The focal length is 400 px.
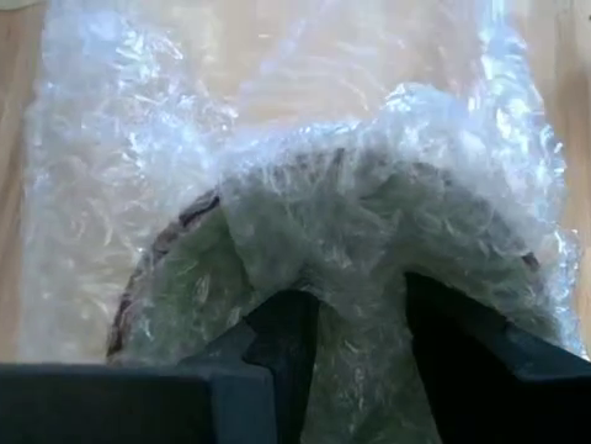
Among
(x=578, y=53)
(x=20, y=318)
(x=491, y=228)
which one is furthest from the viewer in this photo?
(x=578, y=53)

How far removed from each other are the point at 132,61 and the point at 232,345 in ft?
0.54

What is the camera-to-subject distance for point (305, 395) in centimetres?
9.0

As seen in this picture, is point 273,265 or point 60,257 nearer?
point 273,265

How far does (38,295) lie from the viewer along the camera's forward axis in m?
0.17

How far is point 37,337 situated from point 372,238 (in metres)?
0.15

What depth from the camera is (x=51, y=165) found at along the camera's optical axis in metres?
0.18

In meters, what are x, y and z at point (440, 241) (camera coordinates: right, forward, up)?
(0.033, 0.087, -0.004)

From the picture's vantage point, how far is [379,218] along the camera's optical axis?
3.46 inches

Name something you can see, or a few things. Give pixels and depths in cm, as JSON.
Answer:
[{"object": "bubble wrap", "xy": [110, 185], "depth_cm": 17.4}]

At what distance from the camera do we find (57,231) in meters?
0.17

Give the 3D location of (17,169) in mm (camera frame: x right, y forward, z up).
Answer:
(-119, 178, 22)

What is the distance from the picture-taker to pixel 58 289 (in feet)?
0.55

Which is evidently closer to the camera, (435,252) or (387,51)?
(435,252)

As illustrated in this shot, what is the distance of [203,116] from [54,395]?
16.1 centimetres

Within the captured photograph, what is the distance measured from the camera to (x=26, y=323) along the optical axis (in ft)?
0.54

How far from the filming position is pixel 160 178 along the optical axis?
0.18m

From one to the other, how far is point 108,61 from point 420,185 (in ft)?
0.54
